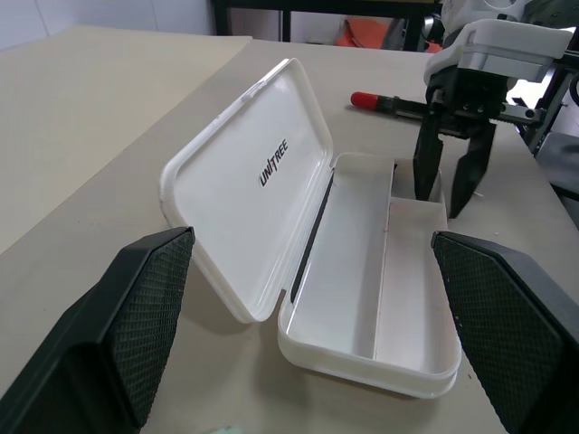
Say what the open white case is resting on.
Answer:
The pale tabletop
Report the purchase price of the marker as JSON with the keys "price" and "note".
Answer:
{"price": null, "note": "The price can't be told from the photo."}
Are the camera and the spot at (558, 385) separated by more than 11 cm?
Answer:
No
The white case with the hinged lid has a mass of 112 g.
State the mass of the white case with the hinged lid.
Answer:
112 g
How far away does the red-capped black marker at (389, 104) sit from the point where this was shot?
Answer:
42.9 cm
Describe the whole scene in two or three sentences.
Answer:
An open white case with UNITREE printed on its lid sits on a pale table, and its inside is divided into compartments. A black and white robot gripper reaches toward the far end of the case, with a red-ended dark marker lying nearby. Two dark gripper fingers with textured pads frame the view at the left and right.
